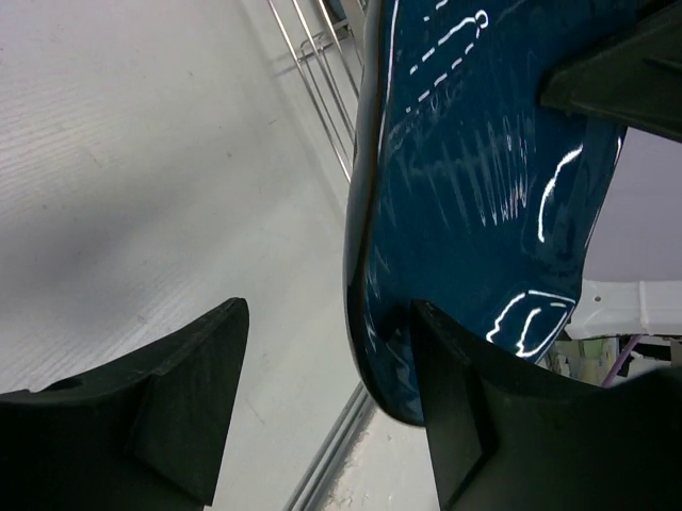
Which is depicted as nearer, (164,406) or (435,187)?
(164,406)

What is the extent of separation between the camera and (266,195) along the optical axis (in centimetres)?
36.1

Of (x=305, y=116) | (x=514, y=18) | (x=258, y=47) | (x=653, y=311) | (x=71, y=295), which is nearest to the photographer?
(x=514, y=18)

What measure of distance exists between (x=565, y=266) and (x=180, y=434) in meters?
0.177

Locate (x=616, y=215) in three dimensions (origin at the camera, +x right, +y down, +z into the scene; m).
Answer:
(0.461, -0.077, 0.697)

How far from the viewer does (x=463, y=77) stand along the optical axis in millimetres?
134

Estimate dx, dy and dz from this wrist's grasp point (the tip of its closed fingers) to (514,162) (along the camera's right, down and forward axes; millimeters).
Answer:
(74, -56, 17)

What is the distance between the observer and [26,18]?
0.230m

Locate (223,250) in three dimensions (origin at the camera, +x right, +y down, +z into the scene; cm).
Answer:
(-9.3, -0.8, 32.2)

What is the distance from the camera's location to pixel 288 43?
15.29 inches

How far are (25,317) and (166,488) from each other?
19.4cm

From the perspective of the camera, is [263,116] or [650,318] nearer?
[263,116]

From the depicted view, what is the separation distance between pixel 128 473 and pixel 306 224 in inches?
13.18

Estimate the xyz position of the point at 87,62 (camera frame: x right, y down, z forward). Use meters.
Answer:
(-0.158, -0.123, 0.254)

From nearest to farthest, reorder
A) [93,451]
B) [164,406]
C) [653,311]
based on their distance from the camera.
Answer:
[93,451]
[164,406]
[653,311]

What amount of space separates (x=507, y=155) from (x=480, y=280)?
51 mm

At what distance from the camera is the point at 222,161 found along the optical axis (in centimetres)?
32.6

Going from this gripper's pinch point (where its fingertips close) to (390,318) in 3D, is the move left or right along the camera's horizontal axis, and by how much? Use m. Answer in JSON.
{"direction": "right", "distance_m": 0.022}

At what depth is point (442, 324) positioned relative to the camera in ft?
0.375

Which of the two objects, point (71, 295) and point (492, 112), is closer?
point (492, 112)

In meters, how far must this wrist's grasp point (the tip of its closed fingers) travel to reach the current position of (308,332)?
0.248

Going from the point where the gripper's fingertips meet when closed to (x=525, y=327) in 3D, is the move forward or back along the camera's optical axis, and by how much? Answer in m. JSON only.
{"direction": "forward", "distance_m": 0.034}

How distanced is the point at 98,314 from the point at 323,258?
0.211 metres

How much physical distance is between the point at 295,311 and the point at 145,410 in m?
0.306

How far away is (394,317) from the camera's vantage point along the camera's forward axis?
144mm

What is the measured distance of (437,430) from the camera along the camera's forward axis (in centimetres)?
10.9

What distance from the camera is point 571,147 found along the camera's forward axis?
176 mm
